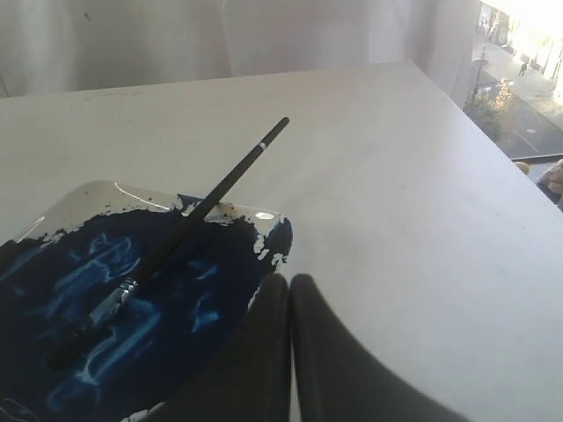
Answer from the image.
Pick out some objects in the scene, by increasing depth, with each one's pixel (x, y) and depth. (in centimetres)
1. black stick: [82, 337], 30.3 cm
2. dark blue painted tray: [74, 255], 37.3 cm

